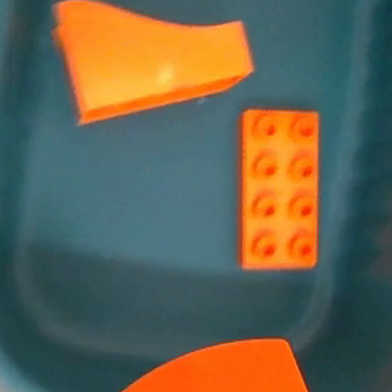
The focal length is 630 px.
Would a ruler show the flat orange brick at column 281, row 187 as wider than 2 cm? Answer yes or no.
Yes.

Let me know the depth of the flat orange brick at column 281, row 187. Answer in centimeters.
25.7 cm.

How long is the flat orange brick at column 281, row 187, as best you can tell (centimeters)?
6.5 cm.

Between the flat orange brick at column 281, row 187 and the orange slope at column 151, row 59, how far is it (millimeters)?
76 mm.

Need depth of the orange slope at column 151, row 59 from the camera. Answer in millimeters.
220 mm.

